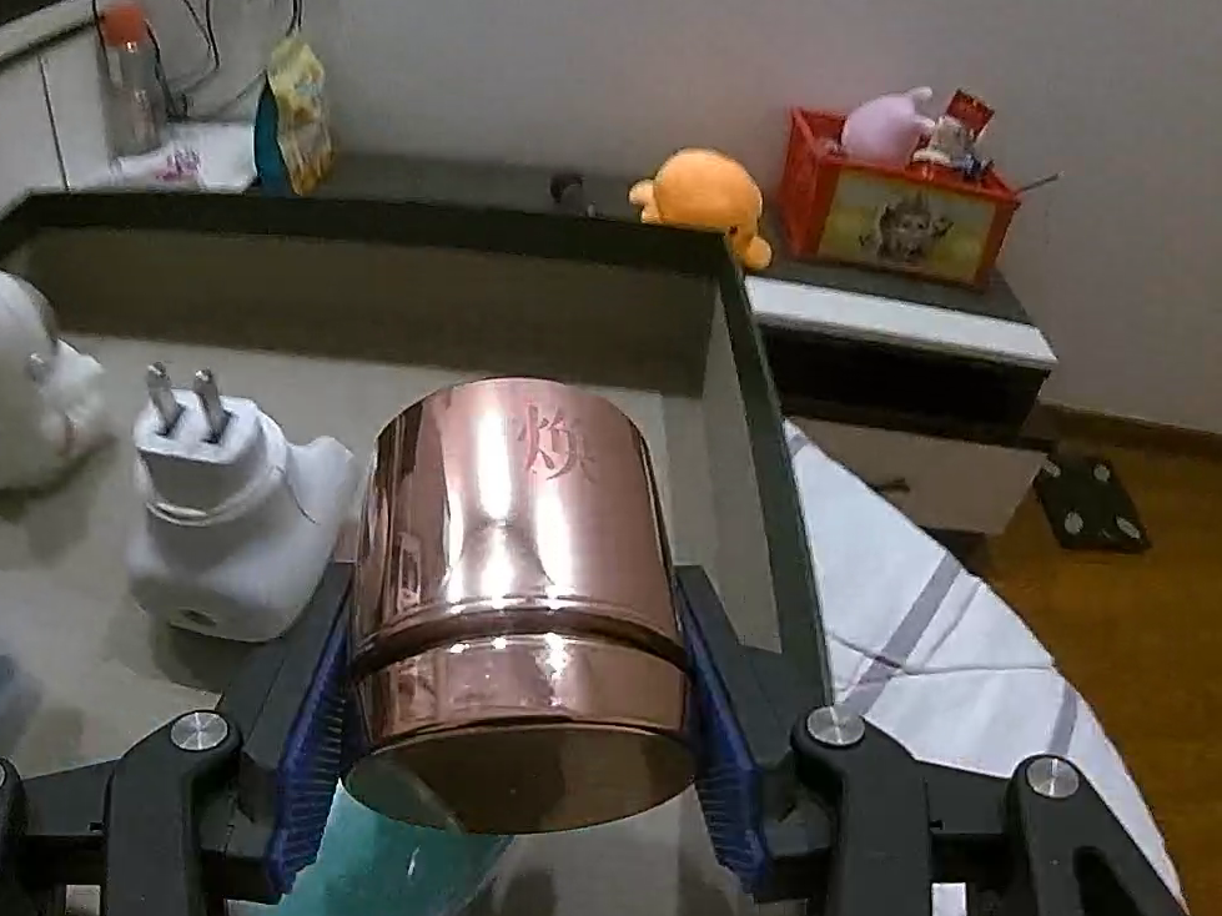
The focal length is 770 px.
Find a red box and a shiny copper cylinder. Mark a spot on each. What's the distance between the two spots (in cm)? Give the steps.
Red box: at (910, 221), depth: about 94.7 cm
Shiny copper cylinder: at (522, 694), depth: about 8.0 cm
Difference across the image: about 61.5 cm
Depth difference = 94.7 - 8.0 = 86.7 cm
Distance = sqrt(difference across the image^2 + depth difference^2) = sqrt(61.5^2 + 86.7^2) = 106.3 cm
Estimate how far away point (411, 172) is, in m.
1.168
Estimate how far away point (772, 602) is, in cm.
15.3
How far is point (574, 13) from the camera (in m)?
1.049
